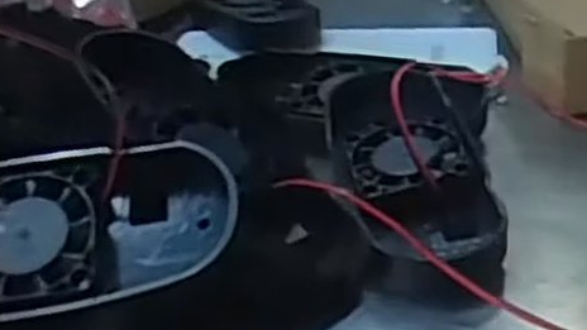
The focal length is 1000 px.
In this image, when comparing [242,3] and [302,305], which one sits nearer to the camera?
[302,305]

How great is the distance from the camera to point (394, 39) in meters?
0.506

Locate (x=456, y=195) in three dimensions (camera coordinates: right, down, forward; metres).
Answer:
(0.054, 0.010, 0.329)

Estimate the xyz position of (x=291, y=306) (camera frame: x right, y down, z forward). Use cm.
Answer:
(-0.1, 4.4, 31.0)

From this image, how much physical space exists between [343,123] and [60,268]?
135 mm

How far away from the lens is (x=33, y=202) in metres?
0.287

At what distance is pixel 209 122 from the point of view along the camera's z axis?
1.097ft

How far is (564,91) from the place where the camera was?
40.7 cm

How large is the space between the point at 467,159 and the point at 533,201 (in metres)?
0.033

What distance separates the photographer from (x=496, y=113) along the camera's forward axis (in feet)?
1.386

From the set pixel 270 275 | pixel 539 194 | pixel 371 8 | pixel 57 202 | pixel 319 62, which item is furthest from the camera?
pixel 371 8

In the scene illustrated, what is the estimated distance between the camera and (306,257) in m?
0.324

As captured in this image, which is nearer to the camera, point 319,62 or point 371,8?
point 319,62

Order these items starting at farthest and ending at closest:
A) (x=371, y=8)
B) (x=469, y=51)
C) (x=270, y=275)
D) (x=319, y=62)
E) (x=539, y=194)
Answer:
1. (x=371, y=8)
2. (x=469, y=51)
3. (x=319, y=62)
4. (x=539, y=194)
5. (x=270, y=275)

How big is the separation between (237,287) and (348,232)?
0.140ft

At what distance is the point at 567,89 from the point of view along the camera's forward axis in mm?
406

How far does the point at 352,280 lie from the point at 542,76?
6.26 inches

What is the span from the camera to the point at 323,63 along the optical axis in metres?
0.439

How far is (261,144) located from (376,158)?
0.041 m

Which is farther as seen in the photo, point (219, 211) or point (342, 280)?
point (342, 280)

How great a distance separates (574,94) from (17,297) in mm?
244

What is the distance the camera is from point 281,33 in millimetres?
487

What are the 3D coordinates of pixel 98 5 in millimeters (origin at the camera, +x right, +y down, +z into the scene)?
(-78, -64, 406)
